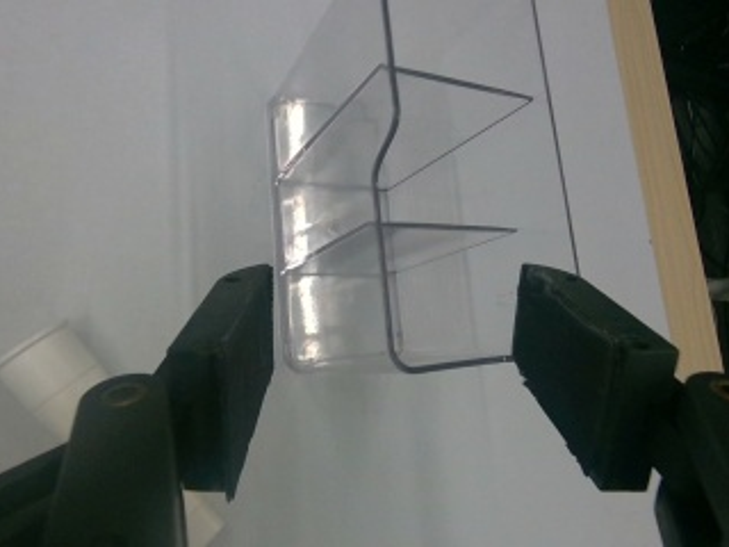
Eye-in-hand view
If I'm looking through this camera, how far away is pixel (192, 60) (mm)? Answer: 215 mm
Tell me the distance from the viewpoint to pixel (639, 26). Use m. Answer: 0.433 m
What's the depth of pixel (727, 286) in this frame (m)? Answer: 1.353 m
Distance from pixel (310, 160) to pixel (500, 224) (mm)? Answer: 72 mm
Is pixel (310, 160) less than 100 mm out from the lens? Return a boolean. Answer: false
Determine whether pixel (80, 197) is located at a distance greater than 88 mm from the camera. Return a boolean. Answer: true
